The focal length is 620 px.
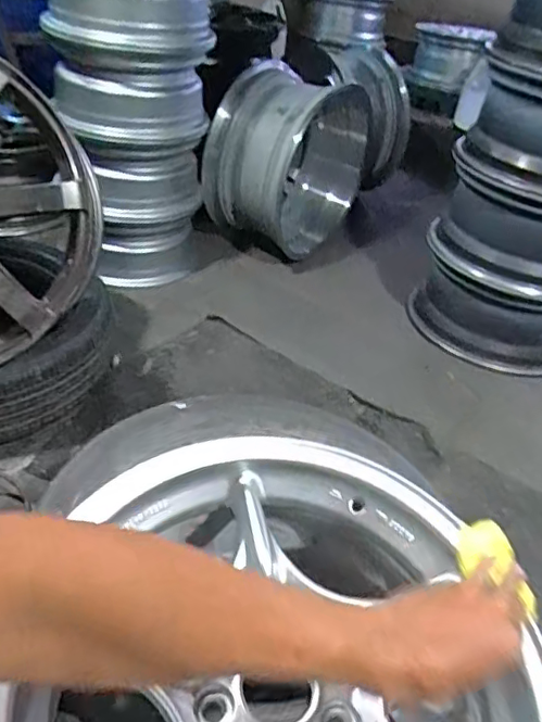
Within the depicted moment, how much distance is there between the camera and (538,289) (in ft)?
4.36

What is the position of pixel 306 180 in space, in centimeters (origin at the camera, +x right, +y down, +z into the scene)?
(10.6, -53.5, 182.9)

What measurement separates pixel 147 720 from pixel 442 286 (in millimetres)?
1163

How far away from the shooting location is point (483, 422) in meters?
1.14

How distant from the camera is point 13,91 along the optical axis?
0.89 metres

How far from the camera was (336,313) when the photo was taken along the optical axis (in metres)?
1.48

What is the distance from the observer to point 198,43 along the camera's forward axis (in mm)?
1225

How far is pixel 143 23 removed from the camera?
3.693ft

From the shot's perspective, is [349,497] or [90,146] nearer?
[349,497]

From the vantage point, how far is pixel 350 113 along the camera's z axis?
5.223 ft

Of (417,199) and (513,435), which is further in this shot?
(417,199)

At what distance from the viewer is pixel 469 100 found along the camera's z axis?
2.36 meters

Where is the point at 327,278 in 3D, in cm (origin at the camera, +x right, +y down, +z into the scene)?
(14.6, -21.4, 160.4)

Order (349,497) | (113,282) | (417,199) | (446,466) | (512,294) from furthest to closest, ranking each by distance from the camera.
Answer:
(417,199)
(113,282)
(512,294)
(446,466)
(349,497)

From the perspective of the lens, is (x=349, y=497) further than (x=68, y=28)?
No

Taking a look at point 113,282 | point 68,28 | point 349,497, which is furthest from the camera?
point 113,282

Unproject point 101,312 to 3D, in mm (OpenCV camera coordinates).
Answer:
(-325, -94, 1180)

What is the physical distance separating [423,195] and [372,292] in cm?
53.9

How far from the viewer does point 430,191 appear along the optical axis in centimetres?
190.0

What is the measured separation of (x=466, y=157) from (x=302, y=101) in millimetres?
400

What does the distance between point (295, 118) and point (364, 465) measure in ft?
3.67

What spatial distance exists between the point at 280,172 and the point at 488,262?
0.58 metres

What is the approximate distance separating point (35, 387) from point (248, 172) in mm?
928
